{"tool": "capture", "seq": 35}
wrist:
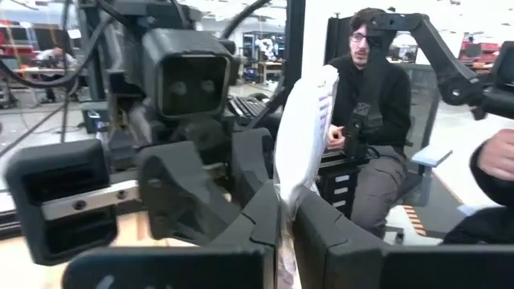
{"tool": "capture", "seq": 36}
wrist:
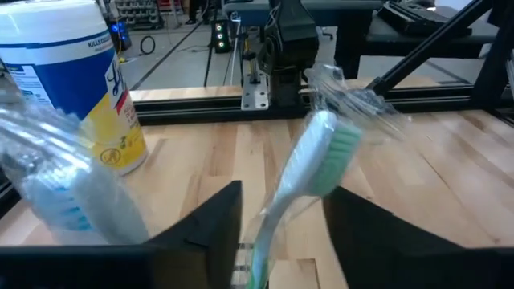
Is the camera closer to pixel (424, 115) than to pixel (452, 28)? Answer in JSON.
{"value": false}
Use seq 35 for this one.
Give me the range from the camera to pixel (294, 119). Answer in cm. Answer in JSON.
{"value_cm": 8.6}
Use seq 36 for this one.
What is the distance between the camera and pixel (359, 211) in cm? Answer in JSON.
{"value_cm": 7.8}
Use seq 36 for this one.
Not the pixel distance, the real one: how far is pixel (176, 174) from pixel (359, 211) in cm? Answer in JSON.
{"value_cm": 32.7}
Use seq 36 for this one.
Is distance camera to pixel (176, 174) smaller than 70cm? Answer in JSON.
{"value": true}
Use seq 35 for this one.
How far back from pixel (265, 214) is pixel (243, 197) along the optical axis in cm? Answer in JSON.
{"value_cm": 8.1}
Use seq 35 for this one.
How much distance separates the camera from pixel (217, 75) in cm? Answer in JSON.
{"value_cm": 16.2}
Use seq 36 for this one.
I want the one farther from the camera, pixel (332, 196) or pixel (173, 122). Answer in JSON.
{"value": "pixel (173, 122)"}
